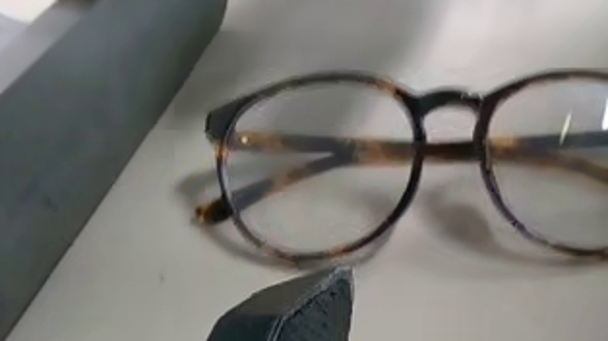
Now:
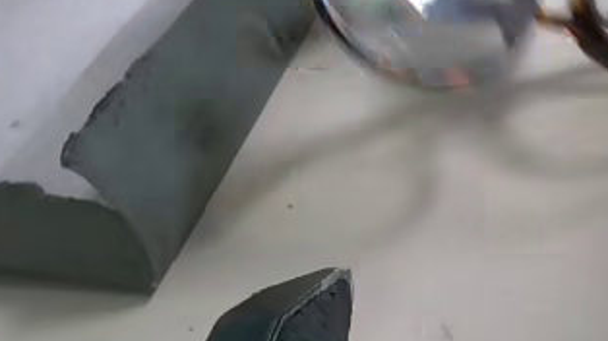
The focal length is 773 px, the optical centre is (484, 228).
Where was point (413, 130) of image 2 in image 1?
[281, 189]
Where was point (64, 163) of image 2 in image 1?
out of view
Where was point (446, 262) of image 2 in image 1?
hidden
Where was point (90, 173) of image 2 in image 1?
out of view
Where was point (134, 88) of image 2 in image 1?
out of view
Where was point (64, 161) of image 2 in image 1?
out of view
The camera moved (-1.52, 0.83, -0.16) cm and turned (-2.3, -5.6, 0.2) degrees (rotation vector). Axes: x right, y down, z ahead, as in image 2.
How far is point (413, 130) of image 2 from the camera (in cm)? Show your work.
Same point in image 1: (281, 189)
Lens distortion: small
Corrected for the turn = (281, 189) rotated by (2.3, 5.6, -0.2) degrees = (359, 159)
Disparity in x = 359 - 413 = -54 px
Pixels from centre = 359 - 484 = -125 px
Depth = (focal length · move right - pixels from centre · move ahead) / disparity = (773 · (-1.52) - (-125) · (-0.16)) / (-54) = (-1174.96 - 20) / (-54) = -1194.96 / (-54) = 22.1 cm
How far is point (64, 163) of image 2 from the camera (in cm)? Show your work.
Same point in image 1: out of view, so can't triangulate
Depth ≈ 15.7 cm
